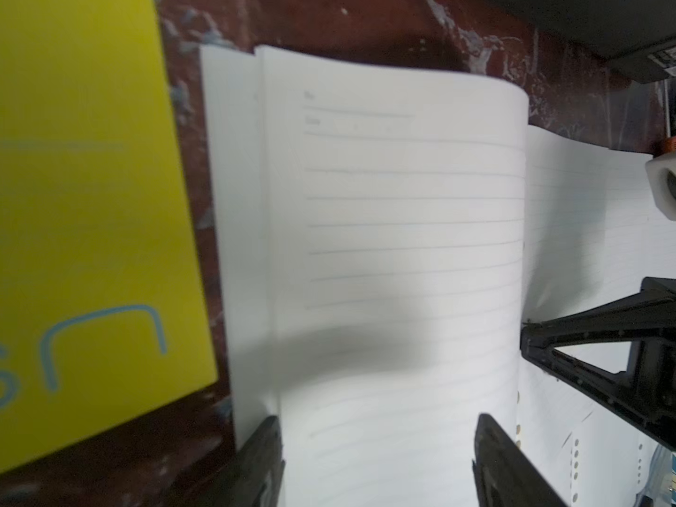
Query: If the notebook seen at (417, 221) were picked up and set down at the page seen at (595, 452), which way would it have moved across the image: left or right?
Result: right
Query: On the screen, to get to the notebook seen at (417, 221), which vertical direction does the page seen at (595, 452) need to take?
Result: up
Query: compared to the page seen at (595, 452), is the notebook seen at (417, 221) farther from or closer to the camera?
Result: closer
